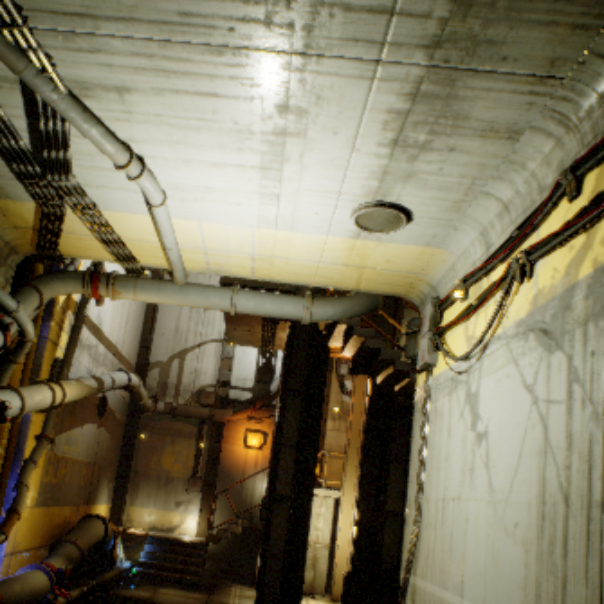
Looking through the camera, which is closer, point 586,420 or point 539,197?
point 586,420

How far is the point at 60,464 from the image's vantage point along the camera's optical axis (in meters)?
14.7

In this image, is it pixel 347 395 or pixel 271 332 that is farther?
pixel 347 395

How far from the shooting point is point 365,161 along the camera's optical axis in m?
7.59

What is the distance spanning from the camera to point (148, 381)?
891 inches

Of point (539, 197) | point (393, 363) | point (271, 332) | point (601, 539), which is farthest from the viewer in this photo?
point (271, 332)

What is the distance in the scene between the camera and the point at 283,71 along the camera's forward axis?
20.5 ft

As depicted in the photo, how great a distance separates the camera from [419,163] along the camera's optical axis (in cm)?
755

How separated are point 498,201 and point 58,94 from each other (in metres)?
5.49

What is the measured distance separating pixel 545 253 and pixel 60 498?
13.8 meters

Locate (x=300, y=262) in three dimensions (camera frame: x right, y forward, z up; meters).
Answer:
(-0.08, 10.61, 0.65)

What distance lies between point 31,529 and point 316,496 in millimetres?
10040

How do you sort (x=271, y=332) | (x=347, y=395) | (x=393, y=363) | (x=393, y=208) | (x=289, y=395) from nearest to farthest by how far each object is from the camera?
(x=393, y=208) → (x=393, y=363) → (x=289, y=395) → (x=271, y=332) → (x=347, y=395)

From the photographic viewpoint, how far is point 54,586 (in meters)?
10.3

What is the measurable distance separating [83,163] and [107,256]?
132 inches

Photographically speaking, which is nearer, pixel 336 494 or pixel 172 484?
pixel 336 494

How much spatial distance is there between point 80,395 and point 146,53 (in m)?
8.46

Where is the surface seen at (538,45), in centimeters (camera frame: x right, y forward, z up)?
(203, 578, 219)

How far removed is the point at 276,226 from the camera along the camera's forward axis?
9392mm

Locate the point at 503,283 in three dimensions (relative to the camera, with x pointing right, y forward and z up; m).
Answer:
(2.50, 7.79, 0.17)

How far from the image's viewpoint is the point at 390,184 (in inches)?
317

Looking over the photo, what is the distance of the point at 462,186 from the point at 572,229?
2.06 meters

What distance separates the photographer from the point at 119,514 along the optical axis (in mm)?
20719
